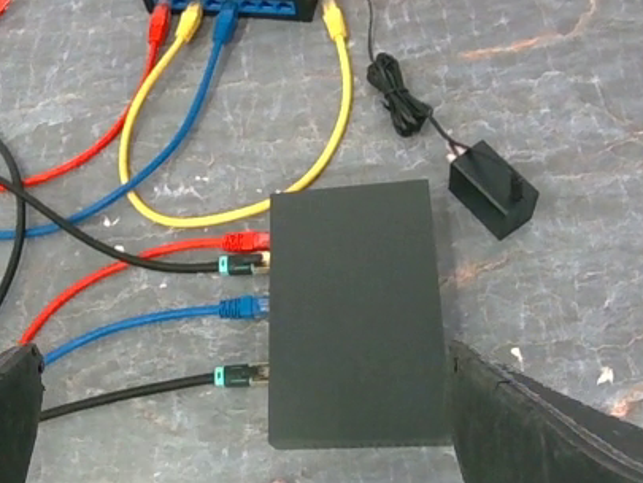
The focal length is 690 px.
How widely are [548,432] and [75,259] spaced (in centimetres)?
42.3

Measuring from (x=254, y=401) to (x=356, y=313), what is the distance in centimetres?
8.2

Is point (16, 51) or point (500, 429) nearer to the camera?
point (500, 429)

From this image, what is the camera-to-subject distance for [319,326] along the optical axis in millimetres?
398

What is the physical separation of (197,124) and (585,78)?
268 mm

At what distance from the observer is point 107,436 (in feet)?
1.342

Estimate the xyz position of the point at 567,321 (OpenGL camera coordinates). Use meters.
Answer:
(0.140, -0.047, -0.409)

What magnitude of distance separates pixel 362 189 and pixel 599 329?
0.519 ft

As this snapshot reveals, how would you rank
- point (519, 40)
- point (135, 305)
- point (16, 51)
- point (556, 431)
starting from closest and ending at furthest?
point (556, 431), point (135, 305), point (519, 40), point (16, 51)

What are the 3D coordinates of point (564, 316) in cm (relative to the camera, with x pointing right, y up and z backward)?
(13.9, -4.4, -41.0)

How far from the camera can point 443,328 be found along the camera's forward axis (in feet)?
1.277

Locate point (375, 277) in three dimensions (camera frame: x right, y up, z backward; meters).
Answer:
(0.031, -0.022, -0.408)

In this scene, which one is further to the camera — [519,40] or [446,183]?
[519,40]

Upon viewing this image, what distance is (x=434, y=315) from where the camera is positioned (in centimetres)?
39.3

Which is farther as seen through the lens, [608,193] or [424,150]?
[424,150]

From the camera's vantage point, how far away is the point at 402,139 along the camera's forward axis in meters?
0.478

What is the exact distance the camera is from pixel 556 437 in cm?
9.8

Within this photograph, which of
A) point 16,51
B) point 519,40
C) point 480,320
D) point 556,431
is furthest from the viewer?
point 16,51

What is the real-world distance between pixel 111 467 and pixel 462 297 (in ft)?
0.776

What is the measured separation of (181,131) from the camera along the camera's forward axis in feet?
1.626

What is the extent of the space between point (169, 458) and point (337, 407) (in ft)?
0.359

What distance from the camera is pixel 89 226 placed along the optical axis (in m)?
0.480

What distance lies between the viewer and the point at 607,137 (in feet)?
1.506
